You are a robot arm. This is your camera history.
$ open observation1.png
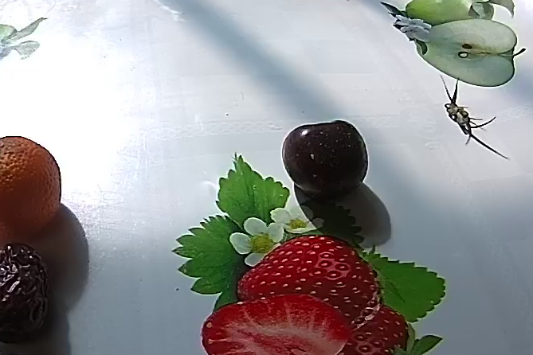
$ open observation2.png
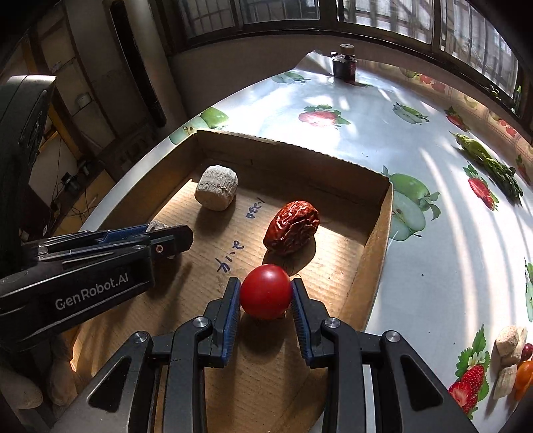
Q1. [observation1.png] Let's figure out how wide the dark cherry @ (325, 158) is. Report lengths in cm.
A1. Somewhere near 2.7 cm.

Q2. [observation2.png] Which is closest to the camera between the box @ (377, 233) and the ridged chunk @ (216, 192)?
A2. The nearer one is the box.

